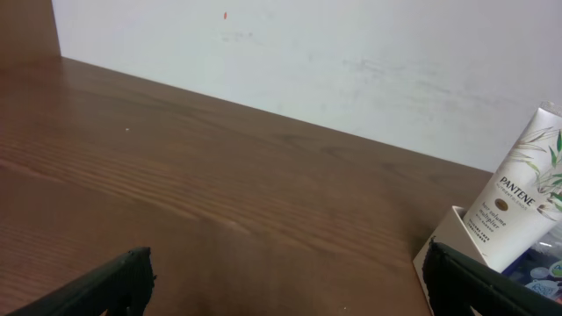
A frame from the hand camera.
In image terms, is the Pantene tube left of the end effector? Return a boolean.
false
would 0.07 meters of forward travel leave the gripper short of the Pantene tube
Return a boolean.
true
